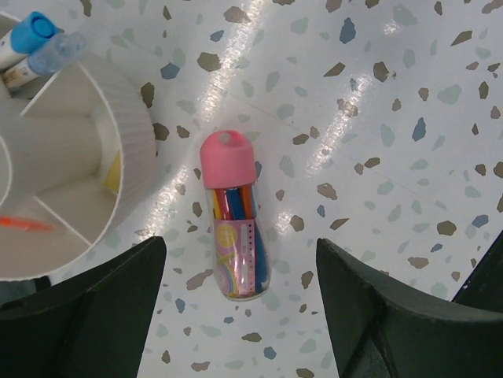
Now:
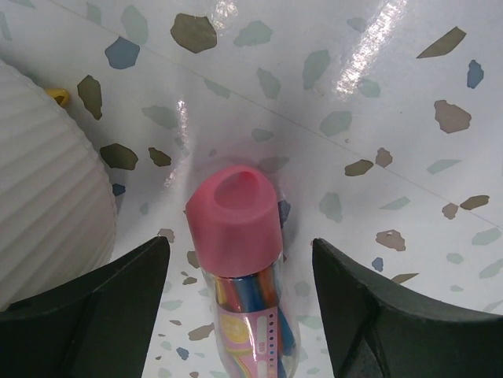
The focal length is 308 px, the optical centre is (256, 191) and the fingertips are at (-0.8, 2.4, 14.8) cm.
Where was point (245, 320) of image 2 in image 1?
[233, 226]
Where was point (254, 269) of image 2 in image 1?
[239, 183]
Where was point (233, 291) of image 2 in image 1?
[225, 202]
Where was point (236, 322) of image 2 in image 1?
[227, 228]
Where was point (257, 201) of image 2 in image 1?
[242, 143]
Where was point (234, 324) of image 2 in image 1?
[225, 230]
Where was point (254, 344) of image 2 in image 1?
[238, 247]
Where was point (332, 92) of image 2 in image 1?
[282, 93]
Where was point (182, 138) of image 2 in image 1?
[198, 120]
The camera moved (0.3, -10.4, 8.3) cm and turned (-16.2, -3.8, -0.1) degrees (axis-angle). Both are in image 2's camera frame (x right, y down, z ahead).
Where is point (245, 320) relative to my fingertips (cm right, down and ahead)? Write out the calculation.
Same point in image 1: (233, 226)
Lens distortion: small
Corrected for the turn = (233, 226) rotated by (16.2, 3.8, 0.1) degrees = (254, 138)
Parallax in y = 138 - 320 = -182 px
Pixels from centre = 138 - 191 = -53 px
Depth = (focal length * move down - pixels from centre * move ahead) / parallax = (308 * (-10.4) - (-53) * 8.3) / (-182) = (-3203.2 - (-439.9)) / (-182) = -2763.3 / (-182) = 15.2 cm
Right of the camera = (x - centre x) * depth / focal length = (245 - 256) * 15.2 / 308 = -0.5 cm
Down from the camera = (y - centre y) * depth / focal length = (320 - 191) * 15.2 / 308 = 6.4 cm
Offset = (right, down, depth) - fingertips = (-0.5, 6.4, 15.2) - (-0.8, 2.4, 14.8) = (0.3, 4.0, 0.4) cm
Between the fingers? no
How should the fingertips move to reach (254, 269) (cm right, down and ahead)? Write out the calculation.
Same point in image 1: (239, 183)
Lens distortion: small
Corrected for the turn = (239, 183) rotated by (16.2, 3.8, 0.1) degrees = (259, 93)
Parallax in y = 93 - 269 = -176 px
Pixels from centre = 93 - 191 = -98 px
Depth = (focal length * move down - pixels from centre * move ahead) / parallax = (308 * (-10.4) - (-98) * 8.3) / (-176) = (-3203.2 - (-813.4)) / (-176) = -2389.8 / (-176) = 13.6 cm
Right of the camera = (x - centre x) * depth / focal length = (254 - 256) * 13.6 / 308 = -0.1 cm
Down from the camera = (y - centre y) * depth / focal length = (269 - 191) * 13.6 / 308 = 3.4 cm
Offset = (right, down, depth) - fingertips = (-0.1, 3.4, 13.6) - (-0.8, 2.4, 14.8) = (0.7, 1.0, -1.2) cm
Between the fingers? yes
